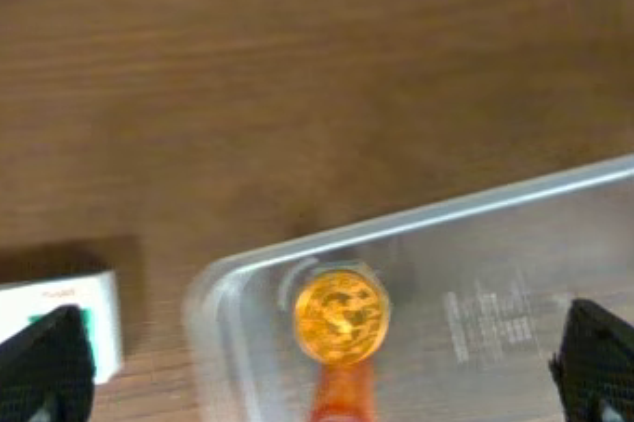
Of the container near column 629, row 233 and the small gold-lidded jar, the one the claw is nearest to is the small gold-lidded jar.
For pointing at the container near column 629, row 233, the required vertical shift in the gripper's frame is down.
